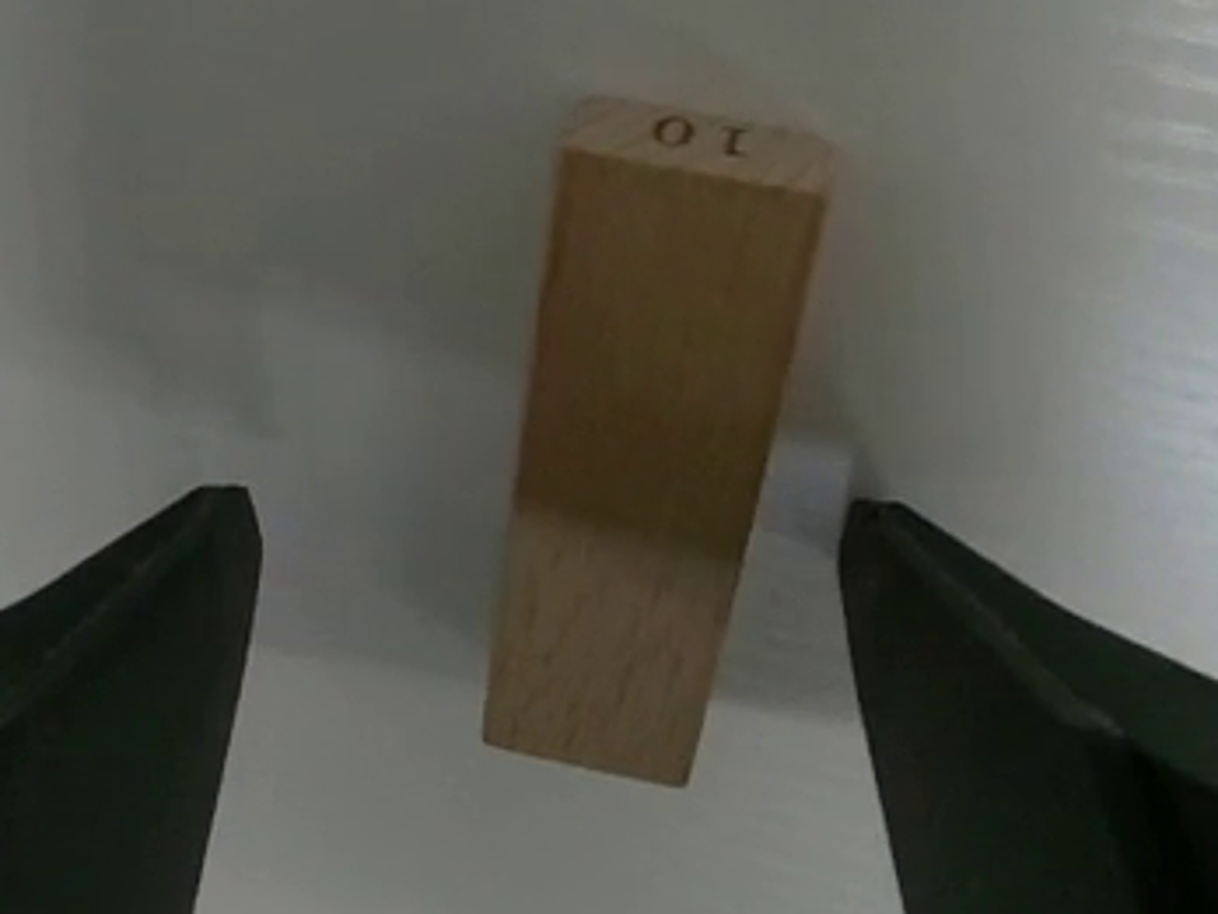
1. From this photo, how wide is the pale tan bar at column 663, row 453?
2.5 cm
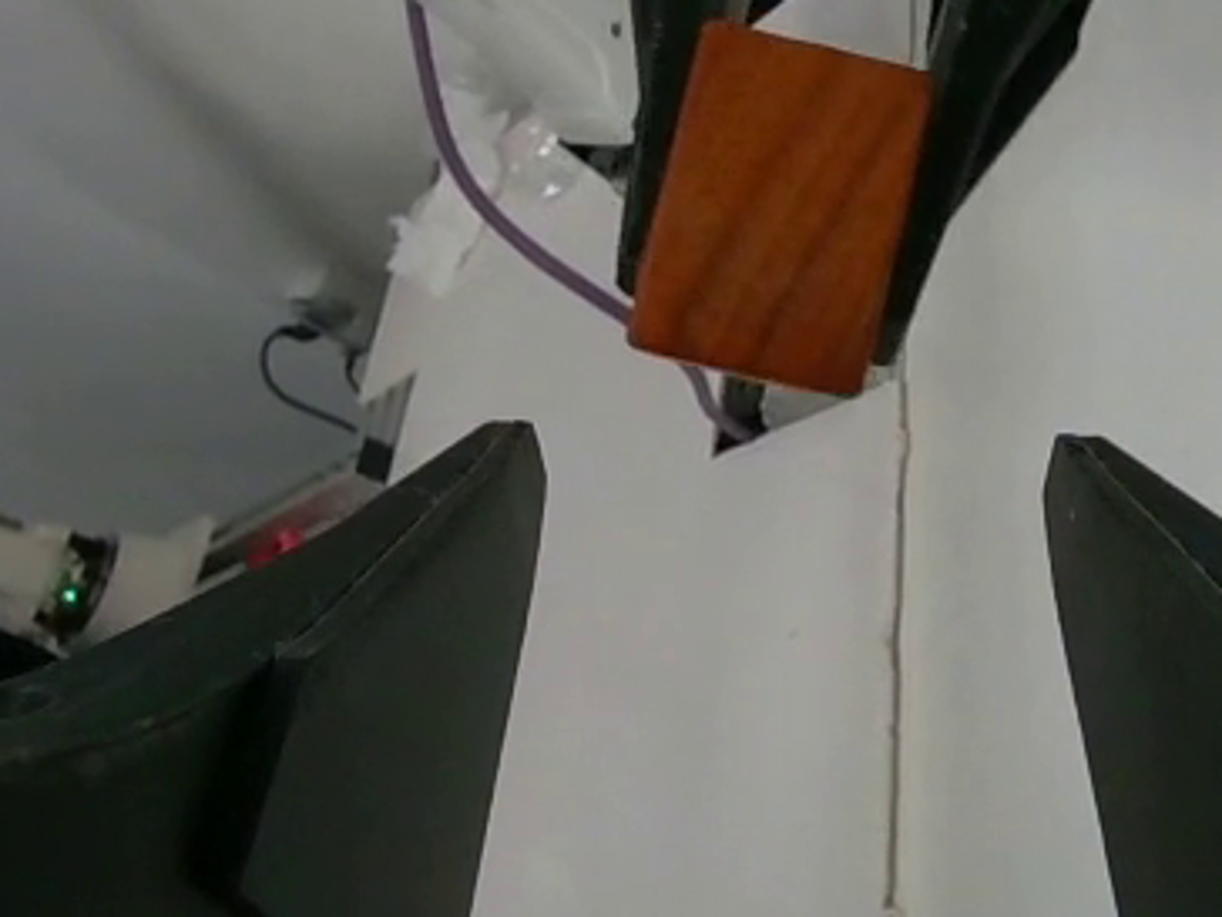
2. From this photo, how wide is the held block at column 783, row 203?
3.1 cm
